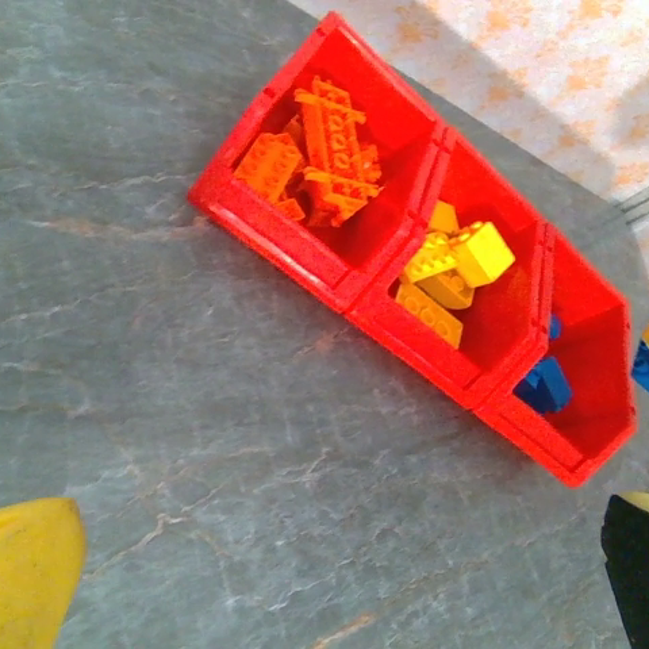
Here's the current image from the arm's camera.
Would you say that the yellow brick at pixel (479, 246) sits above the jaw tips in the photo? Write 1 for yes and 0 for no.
1.

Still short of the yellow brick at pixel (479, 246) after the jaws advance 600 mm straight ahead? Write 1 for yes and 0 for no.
0

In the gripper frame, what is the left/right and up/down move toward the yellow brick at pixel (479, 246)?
The sideways and vertical offset from the gripper's axis to the yellow brick at pixel (479, 246) is 0.107 m to the right and 0.052 m down.

